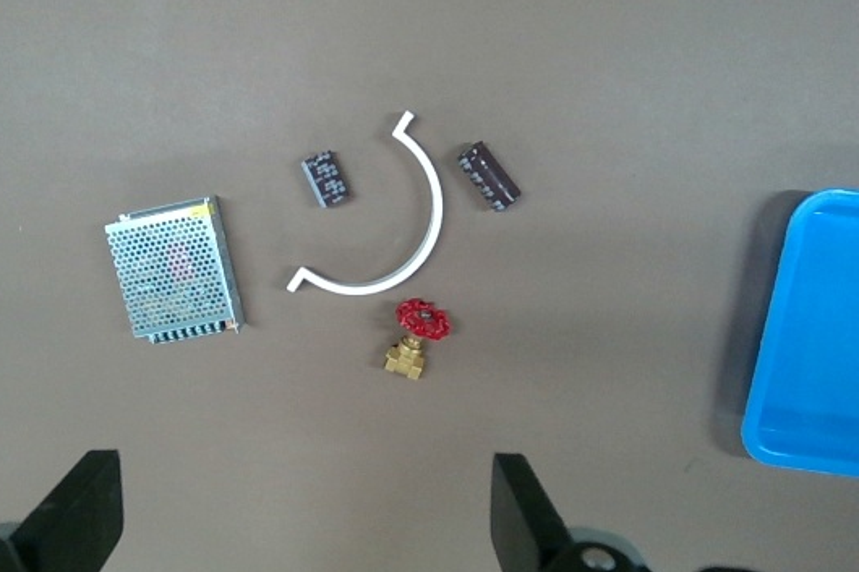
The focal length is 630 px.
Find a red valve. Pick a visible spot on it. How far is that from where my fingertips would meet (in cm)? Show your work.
Where the fingertips would meet: at (306, 487), depth ≈ 16.4 cm
Red valve: at (417, 315), depth ≈ 58.0 cm
Forward = object depth - fingertip depth = 58.0 - 16.4 = 41.6 cm
Right of the fingertips ≈ 7.7 cm
Down from the fingertips ≈ -0.2 cm
Total distance = √(forward² + right² + down²) = √(41.6² + 7.7² + (-0.2)²) = 42.3 cm
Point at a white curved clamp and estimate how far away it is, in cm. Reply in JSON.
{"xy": [402, 274], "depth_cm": 58.4}
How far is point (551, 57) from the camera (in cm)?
57.1
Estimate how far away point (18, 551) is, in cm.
11.2
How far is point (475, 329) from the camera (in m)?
0.61
